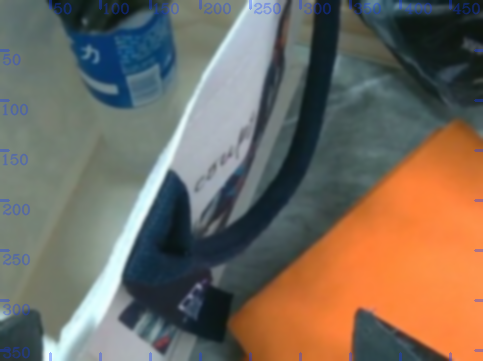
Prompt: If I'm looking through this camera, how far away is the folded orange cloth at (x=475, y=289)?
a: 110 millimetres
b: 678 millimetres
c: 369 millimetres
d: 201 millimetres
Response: c

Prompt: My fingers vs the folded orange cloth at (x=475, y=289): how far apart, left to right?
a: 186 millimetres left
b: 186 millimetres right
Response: b

